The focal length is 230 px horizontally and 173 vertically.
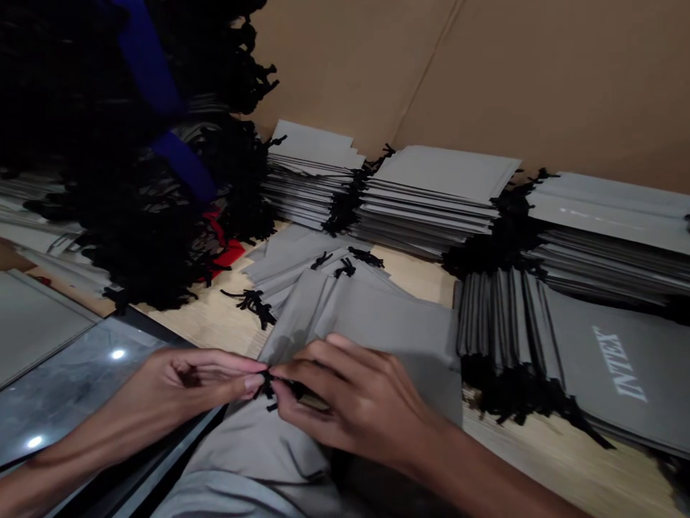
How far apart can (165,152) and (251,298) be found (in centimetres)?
22.5

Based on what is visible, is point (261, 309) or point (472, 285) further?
point (472, 285)

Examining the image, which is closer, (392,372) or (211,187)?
(392,372)

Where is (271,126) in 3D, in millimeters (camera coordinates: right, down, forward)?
(-178, -429, 519)

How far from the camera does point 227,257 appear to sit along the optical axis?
0.331 meters

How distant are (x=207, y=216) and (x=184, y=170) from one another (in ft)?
0.258

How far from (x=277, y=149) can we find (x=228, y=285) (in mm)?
380

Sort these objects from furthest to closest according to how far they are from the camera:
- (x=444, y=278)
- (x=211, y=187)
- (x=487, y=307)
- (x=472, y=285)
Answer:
(x=444, y=278) → (x=472, y=285) → (x=487, y=307) → (x=211, y=187)

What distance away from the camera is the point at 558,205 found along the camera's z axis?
1.244 ft

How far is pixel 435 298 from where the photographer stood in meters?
0.372

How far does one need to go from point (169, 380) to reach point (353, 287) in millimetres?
233

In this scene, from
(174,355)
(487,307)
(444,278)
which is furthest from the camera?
(444,278)

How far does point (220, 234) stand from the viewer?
295 mm

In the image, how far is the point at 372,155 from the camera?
0.536 meters

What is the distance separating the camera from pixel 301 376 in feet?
0.573

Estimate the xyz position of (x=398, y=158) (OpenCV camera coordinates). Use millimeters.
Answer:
(94, -242, 434)

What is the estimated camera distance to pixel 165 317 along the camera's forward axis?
0.248 meters

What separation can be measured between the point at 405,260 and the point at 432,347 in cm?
18.9

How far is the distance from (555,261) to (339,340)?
329 mm

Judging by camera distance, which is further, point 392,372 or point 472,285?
point 472,285

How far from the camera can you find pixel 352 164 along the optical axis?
50.1 cm

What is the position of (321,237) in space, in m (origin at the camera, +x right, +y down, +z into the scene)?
(-0.045, -0.052, 0.416)

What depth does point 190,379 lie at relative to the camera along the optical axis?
199 millimetres
